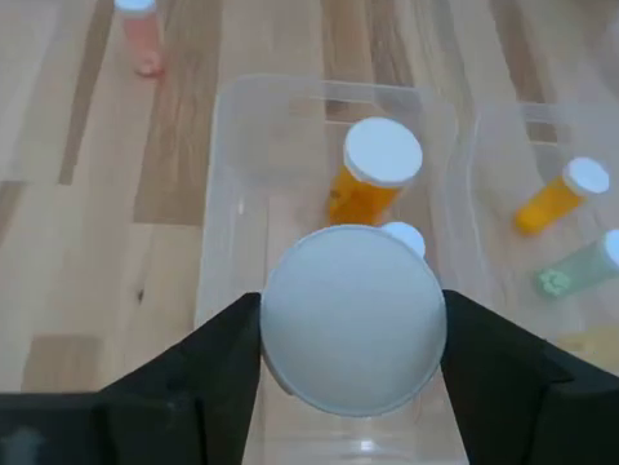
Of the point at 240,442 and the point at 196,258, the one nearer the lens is the point at 240,442.
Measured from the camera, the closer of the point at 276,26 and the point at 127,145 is the point at 127,145.
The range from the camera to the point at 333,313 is 0.098 meters.
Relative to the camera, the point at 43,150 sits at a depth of 0.278 meters.
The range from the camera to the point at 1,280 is 0.238 meters.
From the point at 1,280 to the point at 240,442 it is 0.224 meters.
